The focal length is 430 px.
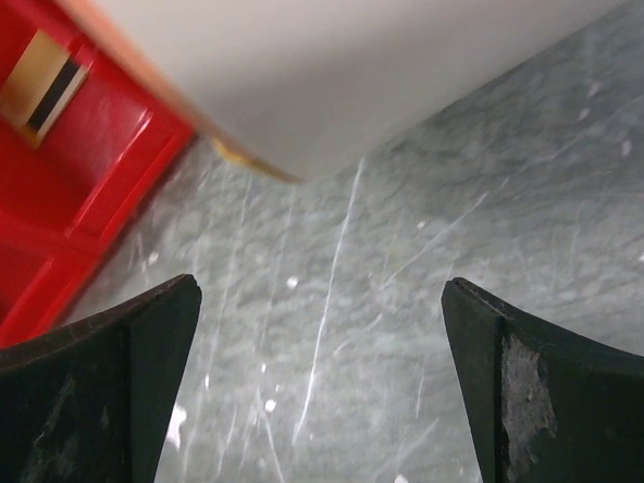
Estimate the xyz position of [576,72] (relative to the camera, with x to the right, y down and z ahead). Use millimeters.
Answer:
(154, -102, 249)

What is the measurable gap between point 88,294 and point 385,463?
0.263 metres

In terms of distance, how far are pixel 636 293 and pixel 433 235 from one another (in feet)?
0.416

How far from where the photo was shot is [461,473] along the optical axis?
0.946 feet

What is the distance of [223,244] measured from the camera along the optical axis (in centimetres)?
31.5

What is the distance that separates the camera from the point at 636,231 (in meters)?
0.249

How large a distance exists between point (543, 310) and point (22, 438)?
27.3 cm

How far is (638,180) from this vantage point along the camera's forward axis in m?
0.247

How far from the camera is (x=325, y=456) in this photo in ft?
1.022

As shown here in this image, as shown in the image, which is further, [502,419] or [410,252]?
[410,252]

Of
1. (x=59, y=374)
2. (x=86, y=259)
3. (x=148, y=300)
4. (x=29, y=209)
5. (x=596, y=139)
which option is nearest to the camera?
(x=59, y=374)

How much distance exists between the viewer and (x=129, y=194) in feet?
0.956

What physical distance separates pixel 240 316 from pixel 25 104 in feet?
0.779

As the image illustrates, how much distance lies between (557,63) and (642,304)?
156mm

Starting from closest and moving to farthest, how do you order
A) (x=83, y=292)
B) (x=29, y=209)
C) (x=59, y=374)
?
(x=59, y=374)
(x=29, y=209)
(x=83, y=292)

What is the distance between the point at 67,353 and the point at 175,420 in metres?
0.288

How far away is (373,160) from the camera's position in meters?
0.284

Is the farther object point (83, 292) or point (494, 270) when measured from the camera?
point (83, 292)

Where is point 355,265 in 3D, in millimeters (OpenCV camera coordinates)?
(23, 17, 293)

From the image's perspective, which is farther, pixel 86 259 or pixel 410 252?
pixel 86 259

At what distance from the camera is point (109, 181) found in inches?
11.09

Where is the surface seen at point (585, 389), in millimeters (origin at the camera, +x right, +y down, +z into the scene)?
(40, 23, 63)

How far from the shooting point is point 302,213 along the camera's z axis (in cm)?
29.9
